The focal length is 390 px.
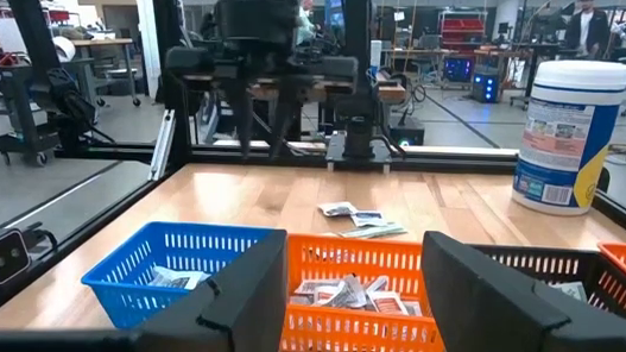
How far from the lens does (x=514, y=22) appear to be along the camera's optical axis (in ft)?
13.23

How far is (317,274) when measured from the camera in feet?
1.29

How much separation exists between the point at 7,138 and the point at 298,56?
3.25 metres

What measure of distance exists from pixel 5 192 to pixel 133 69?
223.1 centimetres

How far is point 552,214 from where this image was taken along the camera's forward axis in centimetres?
56.9

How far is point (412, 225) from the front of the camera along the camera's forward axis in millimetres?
543

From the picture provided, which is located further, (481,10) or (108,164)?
(481,10)

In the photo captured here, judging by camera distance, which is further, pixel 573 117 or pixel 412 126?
pixel 412 126

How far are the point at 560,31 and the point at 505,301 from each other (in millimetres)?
4533

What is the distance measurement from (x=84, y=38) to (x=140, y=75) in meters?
0.68

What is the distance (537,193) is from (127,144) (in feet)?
2.51

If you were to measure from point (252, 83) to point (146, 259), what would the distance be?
21.0cm

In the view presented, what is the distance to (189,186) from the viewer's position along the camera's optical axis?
0.69 m

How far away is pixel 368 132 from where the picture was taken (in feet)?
2.42

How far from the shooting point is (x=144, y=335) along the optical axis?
0.119 feet

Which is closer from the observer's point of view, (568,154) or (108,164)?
(568,154)

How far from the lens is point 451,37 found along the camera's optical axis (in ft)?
13.27

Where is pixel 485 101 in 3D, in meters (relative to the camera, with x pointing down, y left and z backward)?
(-0.752, -1.748, -3.937)

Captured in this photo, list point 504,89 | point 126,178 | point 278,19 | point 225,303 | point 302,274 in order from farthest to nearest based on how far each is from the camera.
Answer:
point 504,89, point 126,178, point 302,274, point 278,19, point 225,303

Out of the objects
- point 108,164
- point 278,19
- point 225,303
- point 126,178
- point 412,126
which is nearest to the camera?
point 225,303

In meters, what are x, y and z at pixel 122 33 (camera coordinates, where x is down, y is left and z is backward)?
(-1.556, 2.085, -4.247)

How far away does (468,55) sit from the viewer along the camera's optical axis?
396.3cm

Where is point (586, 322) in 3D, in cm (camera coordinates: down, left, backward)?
(2.2, -4.1, -5.7)
